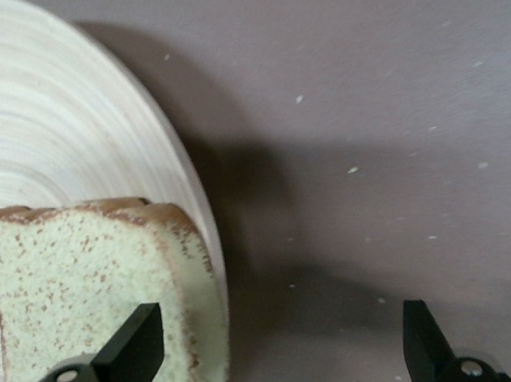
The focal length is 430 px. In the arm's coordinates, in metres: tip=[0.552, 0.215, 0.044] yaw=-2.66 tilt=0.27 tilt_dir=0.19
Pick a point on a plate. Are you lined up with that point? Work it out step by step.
Plate: at (60, 128)
Where the gripper would land: (312, 273)
Gap right in the image ~ -0.125 m
Gap up in the image ~ 0.074 m
Image right, in the arm's axes = (cos(yaw), sin(yaw)) = (cos(-2.66), sin(-2.66)) = (-0.886, -0.463)
Image up, in the arm's axes = (-sin(yaw), cos(yaw)) = (0.463, -0.886)
Move = gap right * image right + gap up * image up = -0.125 * (-0.886, -0.463) + 0.074 * (0.463, -0.886) = (0.145, -0.008) m
New position = tip + move = (0.552, 0.215) + (0.145, -0.008) = (0.697, 0.207) m
Distance to move = sqrt(0.145**2 + (-0.008)**2) = 0.145 m
Lined up (within 0.02 m)? 0.145 >= 0.02, so no
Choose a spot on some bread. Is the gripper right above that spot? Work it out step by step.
Bread: at (75, 267)
Where the gripper would land: (312, 273)
Gap right in the image ~ -0.093 m
Gap up in the image ~ 0.012 m
Image right, in the arm's axes = (cos(yaw), sin(yaw)) = (cos(-2.66), sin(-2.66)) = (-0.886, -0.463)
Image up, in the arm's axes = (-sin(yaw), cos(yaw)) = (0.463, -0.886)
Move = gap right * image right + gap up * image up = -0.093 * (-0.886, -0.463) + 0.012 * (0.463, -0.886) = (0.088, 0.032) m
New position = tip + move = (0.552, 0.215) + (0.088, 0.032) = (0.640, 0.247) m
Distance to move = sqrt(0.088**2 + 0.032**2) = 0.094 m
Lined up (within 0.02 m)? 0.094 >= 0.02, so no
